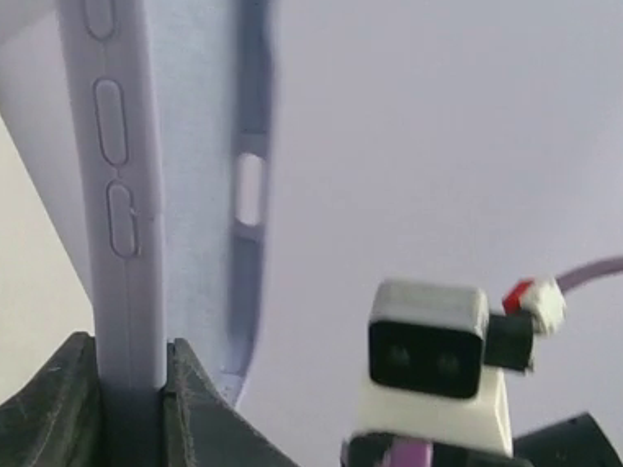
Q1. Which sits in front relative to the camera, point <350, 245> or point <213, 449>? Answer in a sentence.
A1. Between point <213, 449> and point <350, 245>, the nearer to the camera turns out to be point <213, 449>.

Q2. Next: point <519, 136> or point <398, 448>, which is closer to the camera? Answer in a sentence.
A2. Between point <519, 136> and point <398, 448>, the one that comes first in depth is point <398, 448>.

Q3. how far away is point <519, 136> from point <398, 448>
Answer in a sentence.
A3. From point <398, 448> to point <519, 136> it is 580 millimetres.

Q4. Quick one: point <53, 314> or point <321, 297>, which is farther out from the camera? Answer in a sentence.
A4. Looking at point <321, 297> and point <53, 314>, the one further back is point <321, 297>.

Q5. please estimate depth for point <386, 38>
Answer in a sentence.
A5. In camera coordinates, point <386, 38> has a depth of 808 millimetres.

